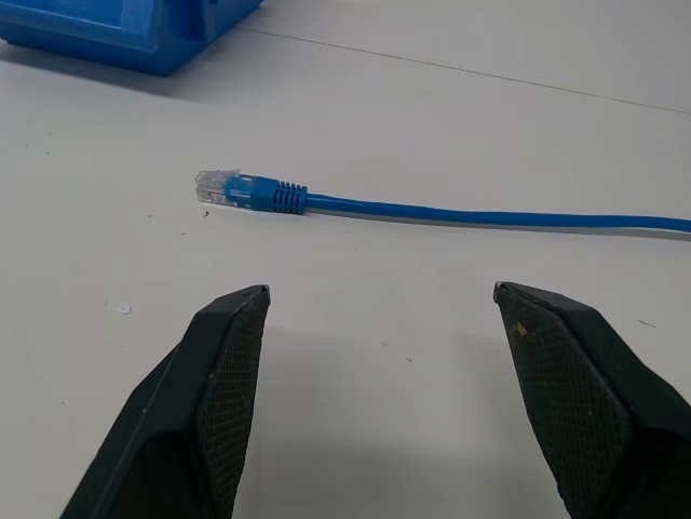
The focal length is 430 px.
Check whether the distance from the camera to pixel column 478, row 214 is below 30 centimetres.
yep
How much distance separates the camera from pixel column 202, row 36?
22.3 centimetres
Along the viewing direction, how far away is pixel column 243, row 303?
8.4 centimetres
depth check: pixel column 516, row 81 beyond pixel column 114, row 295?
yep
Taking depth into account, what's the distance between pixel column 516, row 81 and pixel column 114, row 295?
24.3 centimetres
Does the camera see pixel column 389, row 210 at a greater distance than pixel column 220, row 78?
nope
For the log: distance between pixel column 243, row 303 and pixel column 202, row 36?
19.5 centimetres
